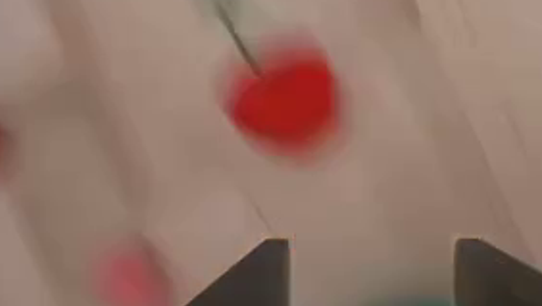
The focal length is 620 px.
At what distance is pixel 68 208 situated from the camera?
0.875ft

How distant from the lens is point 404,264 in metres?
0.231

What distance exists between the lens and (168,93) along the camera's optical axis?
0.254m

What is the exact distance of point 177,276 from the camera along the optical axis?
25.4 centimetres

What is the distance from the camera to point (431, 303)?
22.8 centimetres

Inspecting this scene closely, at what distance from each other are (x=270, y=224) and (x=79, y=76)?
10.1 cm

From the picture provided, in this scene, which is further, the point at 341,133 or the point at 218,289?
the point at 341,133

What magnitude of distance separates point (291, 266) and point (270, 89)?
6.9cm

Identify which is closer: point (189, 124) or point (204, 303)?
point (204, 303)

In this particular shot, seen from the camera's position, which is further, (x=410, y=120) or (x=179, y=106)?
(x=179, y=106)

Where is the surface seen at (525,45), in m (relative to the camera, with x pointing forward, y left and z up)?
(0.218, -0.092, 0.039)

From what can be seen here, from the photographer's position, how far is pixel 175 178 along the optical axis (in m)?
0.254

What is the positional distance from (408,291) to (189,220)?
0.090 meters

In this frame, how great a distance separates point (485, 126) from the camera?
0.222 m

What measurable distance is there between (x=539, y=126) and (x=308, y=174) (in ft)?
0.285

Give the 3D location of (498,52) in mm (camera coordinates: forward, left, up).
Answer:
(220, -83, 36)

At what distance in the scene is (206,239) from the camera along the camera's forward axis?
0.823ft

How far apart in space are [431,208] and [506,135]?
0.125 ft

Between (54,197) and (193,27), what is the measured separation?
9.2 cm

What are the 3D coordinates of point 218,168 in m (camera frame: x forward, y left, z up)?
(0.249, 0.020, -0.006)

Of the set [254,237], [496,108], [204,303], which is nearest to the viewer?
[204,303]

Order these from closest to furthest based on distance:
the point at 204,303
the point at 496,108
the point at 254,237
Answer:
the point at 204,303
the point at 496,108
the point at 254,237

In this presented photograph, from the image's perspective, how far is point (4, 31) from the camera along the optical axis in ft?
0.897
